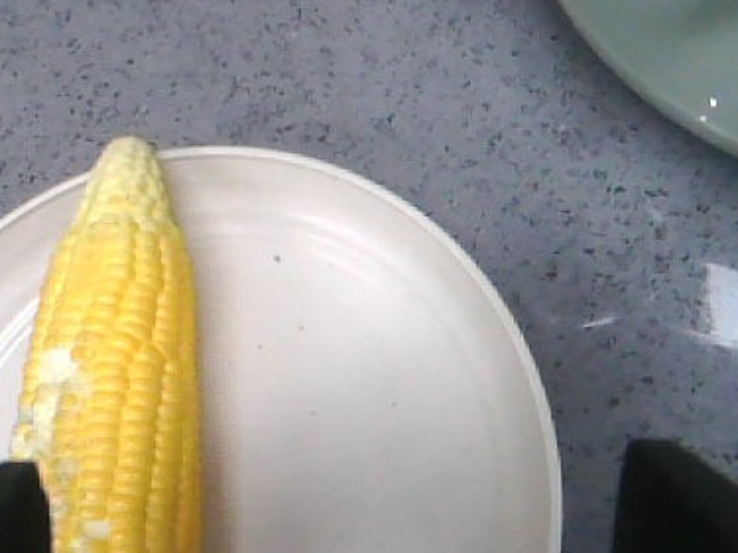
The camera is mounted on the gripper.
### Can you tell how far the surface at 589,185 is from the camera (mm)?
approx. 298 mm

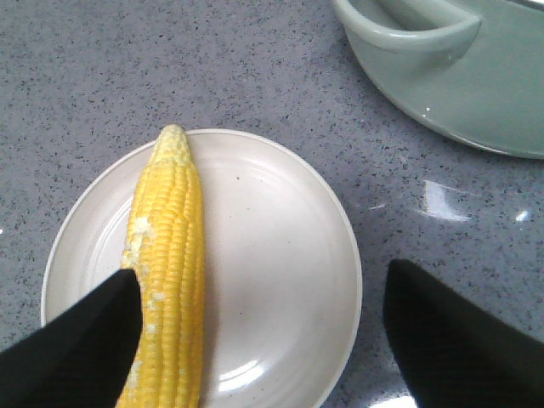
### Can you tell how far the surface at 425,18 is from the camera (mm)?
approx. 190 mm

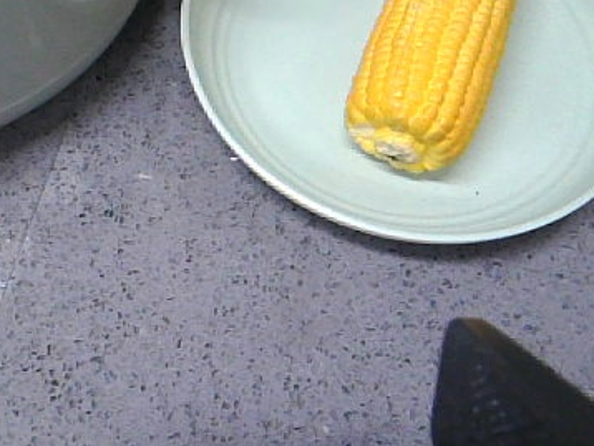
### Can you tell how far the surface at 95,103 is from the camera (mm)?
approx. 345 mm

